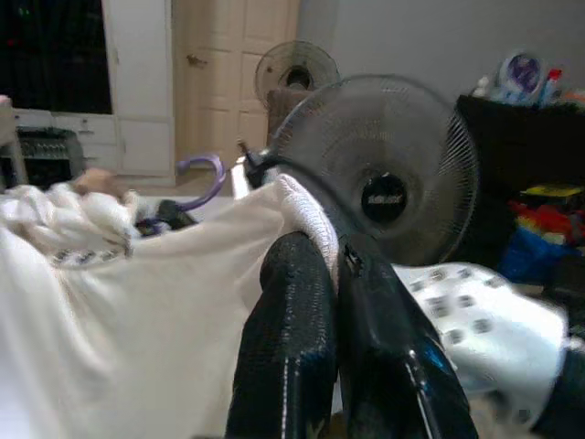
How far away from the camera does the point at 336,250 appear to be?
86 millimetres

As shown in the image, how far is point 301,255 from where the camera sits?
3.02 inches

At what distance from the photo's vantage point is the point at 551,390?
0.498 feet

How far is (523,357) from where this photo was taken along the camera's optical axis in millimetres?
156

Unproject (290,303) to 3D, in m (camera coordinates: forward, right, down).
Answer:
(0.065, -0.001, 0.014)

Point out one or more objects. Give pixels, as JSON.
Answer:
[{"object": "fan", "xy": [383, 173]}, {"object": "white garment", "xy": [119, 303]}]

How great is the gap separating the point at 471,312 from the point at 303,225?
0.386 ft

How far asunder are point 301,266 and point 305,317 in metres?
0.012

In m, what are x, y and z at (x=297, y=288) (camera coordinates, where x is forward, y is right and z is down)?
(0.068, 0.001, 0.012)

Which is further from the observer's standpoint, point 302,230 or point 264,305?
point 302,230

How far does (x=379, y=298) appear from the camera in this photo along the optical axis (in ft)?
0.219

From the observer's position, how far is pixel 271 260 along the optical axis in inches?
3.06

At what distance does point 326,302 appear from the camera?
68 mm

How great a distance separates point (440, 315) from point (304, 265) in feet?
0.401

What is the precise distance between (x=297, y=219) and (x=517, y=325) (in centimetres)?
12.7

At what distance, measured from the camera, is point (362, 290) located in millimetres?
69
